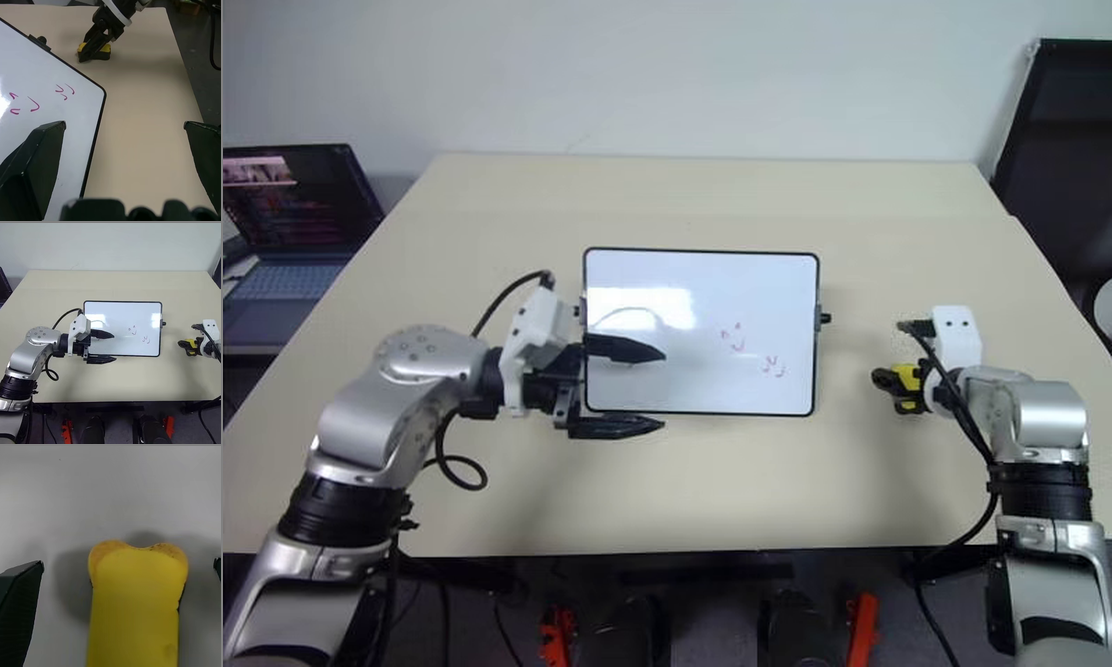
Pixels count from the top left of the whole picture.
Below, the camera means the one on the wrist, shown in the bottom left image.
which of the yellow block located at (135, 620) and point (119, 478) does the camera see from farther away point (119, 478)
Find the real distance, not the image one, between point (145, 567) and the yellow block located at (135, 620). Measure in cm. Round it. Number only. 2
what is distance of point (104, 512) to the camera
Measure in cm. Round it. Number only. 12
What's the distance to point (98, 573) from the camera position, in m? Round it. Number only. 0.09
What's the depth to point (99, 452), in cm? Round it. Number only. 12
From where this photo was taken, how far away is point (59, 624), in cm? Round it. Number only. 11
